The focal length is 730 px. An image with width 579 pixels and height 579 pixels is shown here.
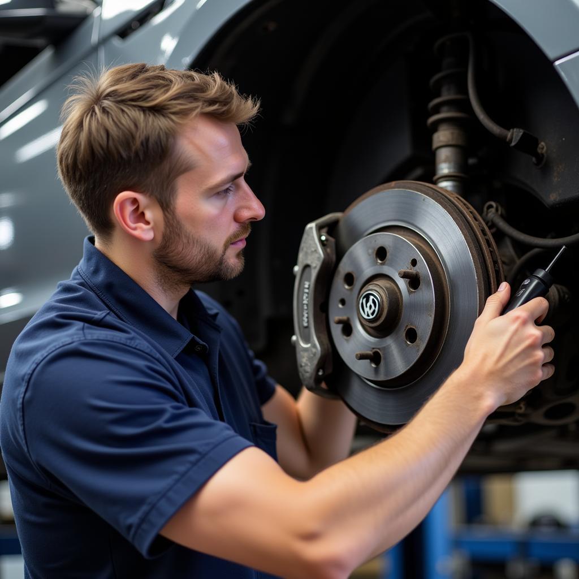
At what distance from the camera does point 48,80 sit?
1.31 meters

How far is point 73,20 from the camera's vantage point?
1.28m

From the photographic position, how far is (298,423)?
1265 mm

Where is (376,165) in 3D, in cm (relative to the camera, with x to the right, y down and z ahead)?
(14, -21, 122)

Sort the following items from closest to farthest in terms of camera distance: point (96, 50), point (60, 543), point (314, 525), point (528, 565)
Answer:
point (314, 525) → point (60, 543) → point (96, 50) → point (528, 565)

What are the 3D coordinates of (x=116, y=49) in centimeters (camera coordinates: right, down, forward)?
(-29, -40, 120)

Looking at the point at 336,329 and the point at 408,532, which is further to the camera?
the point at 336,329

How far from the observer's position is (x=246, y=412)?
3.52ft

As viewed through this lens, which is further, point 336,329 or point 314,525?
point 336,329

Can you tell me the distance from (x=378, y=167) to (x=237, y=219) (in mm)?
344

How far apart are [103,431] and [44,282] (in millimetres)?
624

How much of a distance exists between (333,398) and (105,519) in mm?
427

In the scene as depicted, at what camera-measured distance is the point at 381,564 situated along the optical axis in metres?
4.71

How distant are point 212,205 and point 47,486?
1.29ft

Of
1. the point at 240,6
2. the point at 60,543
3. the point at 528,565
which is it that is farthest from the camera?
the point at 528,565

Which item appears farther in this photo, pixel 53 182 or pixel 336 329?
pixel 53 182

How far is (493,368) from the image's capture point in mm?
788

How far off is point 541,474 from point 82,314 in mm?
5622

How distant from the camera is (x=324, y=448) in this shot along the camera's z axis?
1236mm

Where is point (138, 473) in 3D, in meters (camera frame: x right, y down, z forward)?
(-0.15, 0.18, 0.73)

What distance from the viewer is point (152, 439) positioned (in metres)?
0.74

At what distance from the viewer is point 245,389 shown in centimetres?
112

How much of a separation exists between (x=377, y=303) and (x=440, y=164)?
0.77 ft
